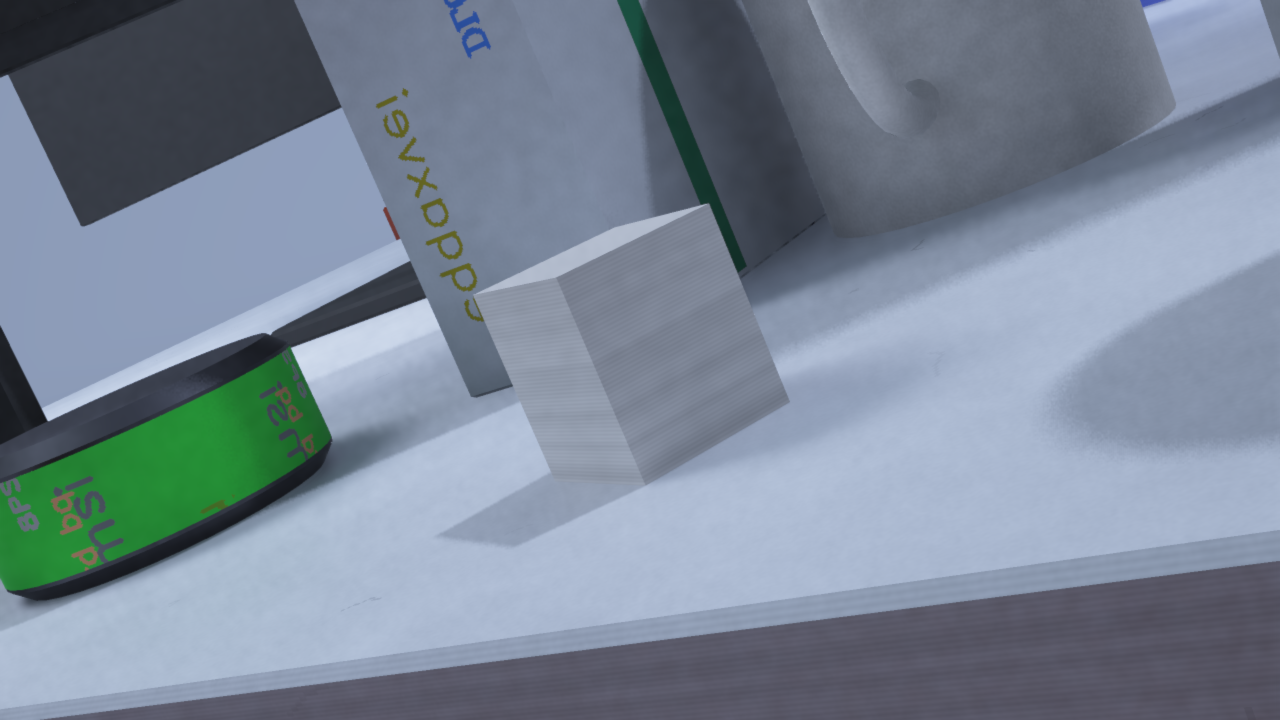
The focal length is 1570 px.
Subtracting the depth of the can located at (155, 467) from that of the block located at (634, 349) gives -0.106 m.
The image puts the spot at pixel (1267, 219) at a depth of 0.243 m.
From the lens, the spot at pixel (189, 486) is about 0.351 m away.
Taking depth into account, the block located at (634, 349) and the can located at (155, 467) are 0.152 m apart.
